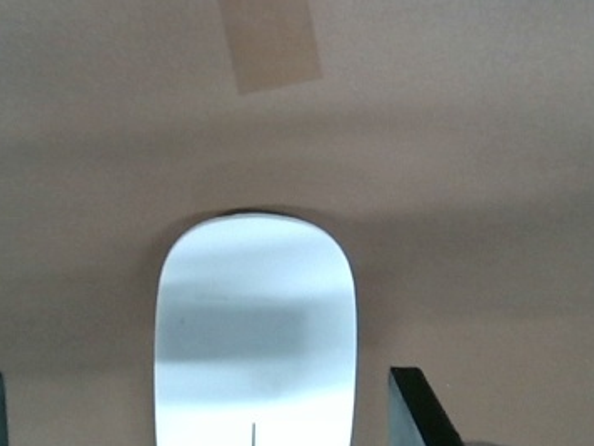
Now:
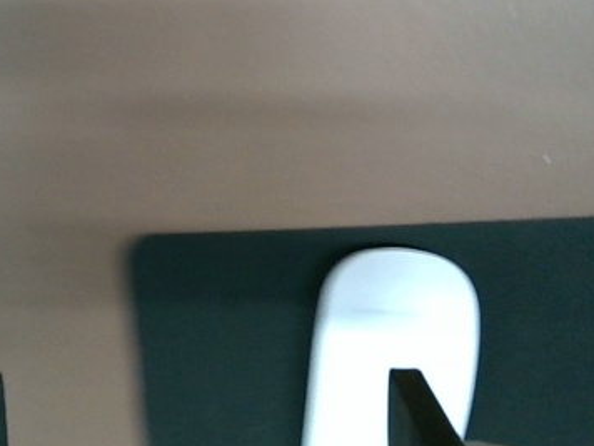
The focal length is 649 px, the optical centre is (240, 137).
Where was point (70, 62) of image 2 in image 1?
out of view
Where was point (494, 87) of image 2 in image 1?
out of view
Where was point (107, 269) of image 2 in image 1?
out of view
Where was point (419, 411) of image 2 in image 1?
on the gripper
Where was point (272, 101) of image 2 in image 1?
out of view
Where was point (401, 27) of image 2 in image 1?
out of view
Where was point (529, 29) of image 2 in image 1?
out of view
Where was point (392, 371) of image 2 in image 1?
on the gripper
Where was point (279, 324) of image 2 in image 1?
out of view
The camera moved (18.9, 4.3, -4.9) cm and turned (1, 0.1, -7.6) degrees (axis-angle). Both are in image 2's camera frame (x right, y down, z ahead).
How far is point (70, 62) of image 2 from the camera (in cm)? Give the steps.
Match in image 1: out of view, so can't triangulate
Estimated depth ≈ 23.3 cm
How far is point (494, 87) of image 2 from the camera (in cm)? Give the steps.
Match in image 1: out of view, so can't triangulate
Estimated depth ≈ 23.0 cm
